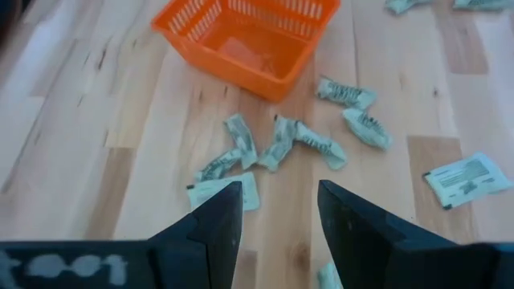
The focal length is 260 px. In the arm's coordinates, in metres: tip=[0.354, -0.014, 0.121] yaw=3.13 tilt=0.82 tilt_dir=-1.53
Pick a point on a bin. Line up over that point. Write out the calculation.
Bin: at (242, 40)
Going straight down, the gripper lands at: (279, 236)
Offset right in the picture ~ -0.037 m
Offset up in the picture ~ 0.220 m
Picture right, in the arm's axes = (cos(yaw), sin(yaw)) = (cos(3.13), sin(3.13)) = (-1.000, 0.012)
Picture up, in the arm's axes = (-sin(yaw), cos(yaw)) = (-0.012, -1.000)
Move = offset right * picture right + offset up * picture up = -0.037 * (-1.000, 0.012) + 0.220 * (-0.012, -1.000) = (0.034, -0.220) m
New position = tip + move = (0.354, -0.014) + (0.034, -0.220) = (0.388, -0.234) m
Distance to move = sqrt(0.034**2 + (-0.220)**2) = 0.223 m
Lined up before moving (within 0.02 m)? 0.223 >= 0.02, so no
